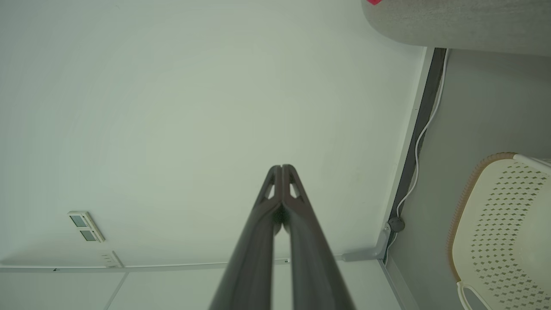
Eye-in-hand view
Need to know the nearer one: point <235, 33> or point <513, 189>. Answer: Comparing point <235, 33> with point <513, 189>, the nearer to the camera is point <513, 189>.
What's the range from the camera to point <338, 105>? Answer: The estimated depth of point <338, 105> from the camera is 61.1 cm.
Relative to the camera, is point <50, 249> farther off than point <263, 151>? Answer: yes
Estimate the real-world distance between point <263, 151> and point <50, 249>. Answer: The real-world distance between point <263, 151> and point <50, 249> is approximately 103.6 cm.
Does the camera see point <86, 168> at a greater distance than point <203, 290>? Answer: no
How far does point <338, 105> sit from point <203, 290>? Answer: Going straight from point <203, 290> to point <338, 105> covers 83.3 cm.
